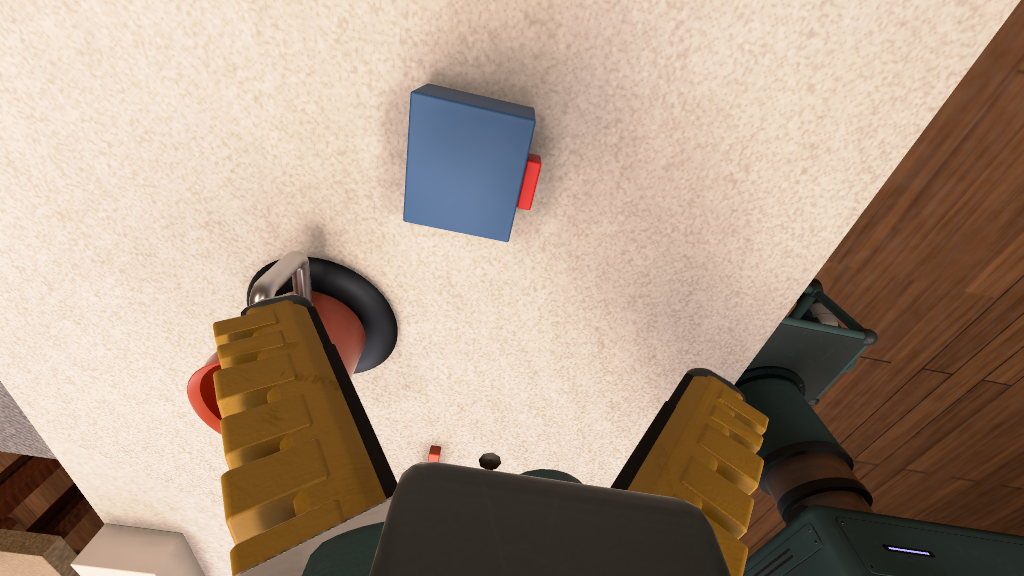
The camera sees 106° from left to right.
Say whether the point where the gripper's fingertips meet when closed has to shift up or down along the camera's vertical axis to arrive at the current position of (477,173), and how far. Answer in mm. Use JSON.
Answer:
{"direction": "up", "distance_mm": 114}

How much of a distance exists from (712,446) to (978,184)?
1.65m

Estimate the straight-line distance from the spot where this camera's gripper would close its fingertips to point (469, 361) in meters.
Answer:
0.36

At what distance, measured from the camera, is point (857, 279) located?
1280 mm

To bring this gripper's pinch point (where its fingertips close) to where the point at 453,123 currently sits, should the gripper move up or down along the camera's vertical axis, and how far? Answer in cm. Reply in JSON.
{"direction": "up", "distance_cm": 14.4}

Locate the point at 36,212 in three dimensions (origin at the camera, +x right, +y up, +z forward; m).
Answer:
(-0.475, 0.075, 0.391)

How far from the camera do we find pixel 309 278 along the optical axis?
373 millimetres

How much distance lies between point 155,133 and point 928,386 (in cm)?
233.6

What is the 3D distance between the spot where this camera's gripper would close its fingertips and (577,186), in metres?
0.27

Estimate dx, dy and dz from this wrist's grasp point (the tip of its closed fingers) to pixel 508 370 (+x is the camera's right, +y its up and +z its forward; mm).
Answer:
(-1, -77, 362)

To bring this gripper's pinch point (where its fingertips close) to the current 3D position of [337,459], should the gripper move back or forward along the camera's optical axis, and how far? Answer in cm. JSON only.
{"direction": "back", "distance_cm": 5.3}

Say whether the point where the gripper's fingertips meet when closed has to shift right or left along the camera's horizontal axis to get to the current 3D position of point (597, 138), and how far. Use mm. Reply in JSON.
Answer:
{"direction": "right", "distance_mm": 77}

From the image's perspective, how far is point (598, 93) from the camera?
1.040ft

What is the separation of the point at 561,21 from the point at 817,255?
330 mm

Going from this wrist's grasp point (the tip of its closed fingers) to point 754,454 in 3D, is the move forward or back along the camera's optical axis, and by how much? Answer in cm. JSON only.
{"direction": "back", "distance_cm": 3.2}

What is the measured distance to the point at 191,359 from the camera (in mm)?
497

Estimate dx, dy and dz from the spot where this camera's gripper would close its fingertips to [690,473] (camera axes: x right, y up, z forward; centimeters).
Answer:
(4.4, -1.6, -4.0)

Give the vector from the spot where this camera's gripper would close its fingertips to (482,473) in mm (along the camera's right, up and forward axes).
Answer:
(1, 8, -90)

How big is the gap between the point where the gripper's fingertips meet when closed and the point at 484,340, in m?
0.34

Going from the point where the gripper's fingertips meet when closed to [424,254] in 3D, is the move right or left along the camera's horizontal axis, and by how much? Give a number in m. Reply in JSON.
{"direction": "left", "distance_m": 0.086}
